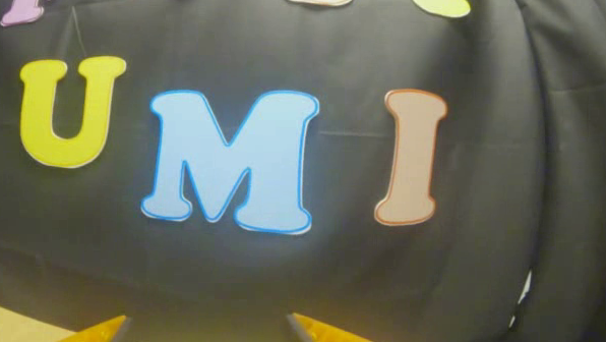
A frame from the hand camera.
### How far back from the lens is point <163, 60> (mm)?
590 millimetres

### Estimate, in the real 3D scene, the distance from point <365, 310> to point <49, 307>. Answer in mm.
700 millimetres

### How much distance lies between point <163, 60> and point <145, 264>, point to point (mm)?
458 millimetres

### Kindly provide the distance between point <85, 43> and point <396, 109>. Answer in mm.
666 millimetres

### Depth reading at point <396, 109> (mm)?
601 millimetres

